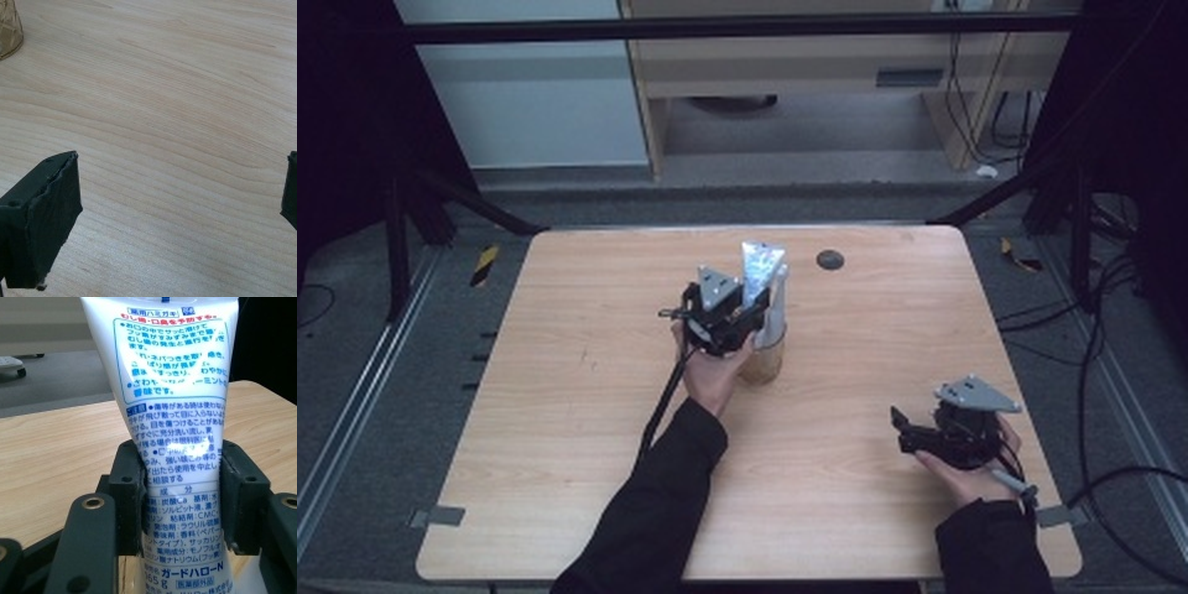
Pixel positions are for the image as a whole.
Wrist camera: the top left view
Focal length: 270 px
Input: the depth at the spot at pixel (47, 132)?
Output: About 182 mm.
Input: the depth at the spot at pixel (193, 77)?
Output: About 225 mm.
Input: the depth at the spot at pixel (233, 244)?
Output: About 140 mm.
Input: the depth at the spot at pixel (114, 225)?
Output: About 144 mm.
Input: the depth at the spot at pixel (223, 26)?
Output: About 278 mm.
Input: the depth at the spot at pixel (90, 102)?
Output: About 202 mm.
